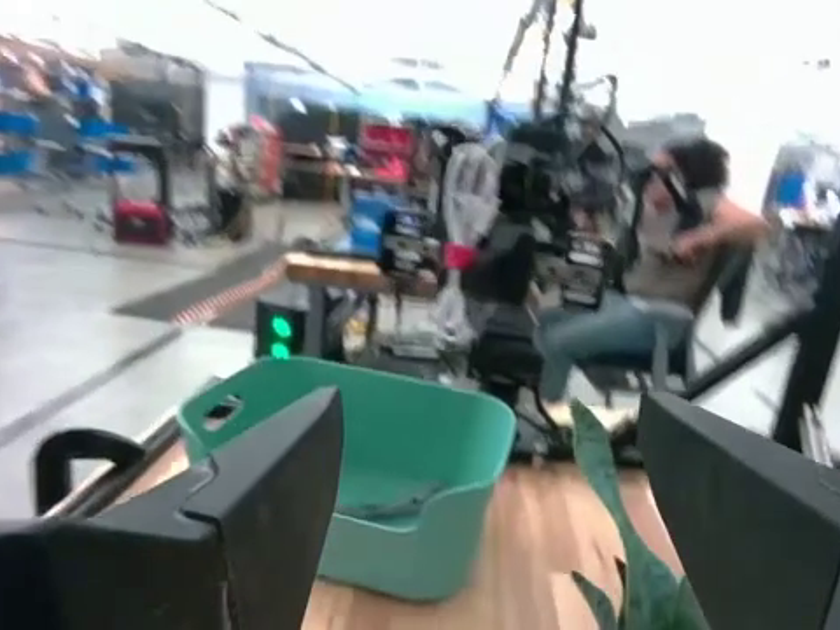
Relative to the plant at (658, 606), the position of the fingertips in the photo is higher.
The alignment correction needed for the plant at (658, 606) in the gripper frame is 8.1 cm right and 15.3 cm down.
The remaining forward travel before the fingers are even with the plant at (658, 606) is 9.8 cm.
